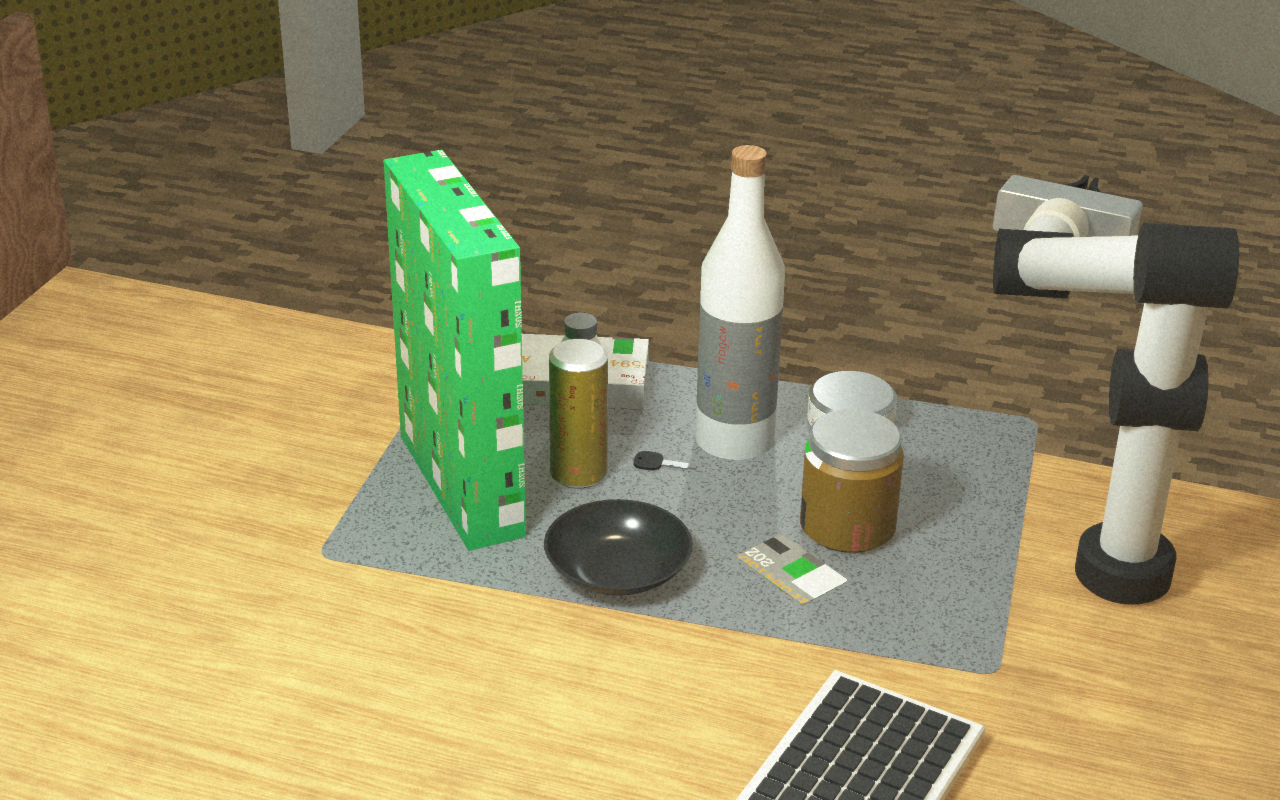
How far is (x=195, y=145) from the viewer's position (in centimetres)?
454.4

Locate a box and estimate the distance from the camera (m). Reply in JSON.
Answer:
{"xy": [458, 346], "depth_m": 1.610}

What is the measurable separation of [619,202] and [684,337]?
23.28 inches

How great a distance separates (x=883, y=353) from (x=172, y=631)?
2.369 metres

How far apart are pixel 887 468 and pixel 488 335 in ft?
1.195

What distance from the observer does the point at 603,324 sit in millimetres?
3888

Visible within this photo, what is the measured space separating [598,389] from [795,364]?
205.4 cm

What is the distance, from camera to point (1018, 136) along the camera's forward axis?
15.266 ft

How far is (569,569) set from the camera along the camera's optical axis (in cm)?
168.7

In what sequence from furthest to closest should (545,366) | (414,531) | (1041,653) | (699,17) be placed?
(699,17)
(545,366)
(414,531)
(1041,653)

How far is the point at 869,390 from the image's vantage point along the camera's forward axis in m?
1.887

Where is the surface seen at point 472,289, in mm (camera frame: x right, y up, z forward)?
(-135, 89, 1582)

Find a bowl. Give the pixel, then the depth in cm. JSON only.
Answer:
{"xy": [618, 546], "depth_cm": 172.3}

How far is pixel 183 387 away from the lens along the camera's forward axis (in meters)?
1.939

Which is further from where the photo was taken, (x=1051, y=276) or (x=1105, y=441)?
(x=1105, y=441)

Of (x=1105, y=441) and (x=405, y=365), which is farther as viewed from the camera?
(x=1105, y=441)

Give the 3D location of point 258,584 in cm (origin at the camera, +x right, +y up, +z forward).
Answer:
(-32.7, -15.8, 167.8)

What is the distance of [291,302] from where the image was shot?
12.935 ft

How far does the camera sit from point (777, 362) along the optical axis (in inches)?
71.42
